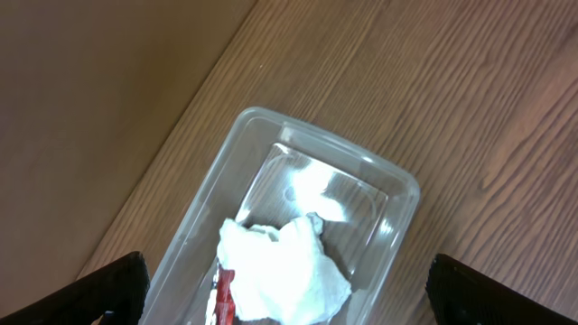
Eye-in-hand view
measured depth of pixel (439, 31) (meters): 0.37
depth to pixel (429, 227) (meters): 0.33
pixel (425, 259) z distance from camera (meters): 0.32
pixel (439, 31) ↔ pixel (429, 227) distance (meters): 0.25
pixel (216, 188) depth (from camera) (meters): 0.30
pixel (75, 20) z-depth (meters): 0.25
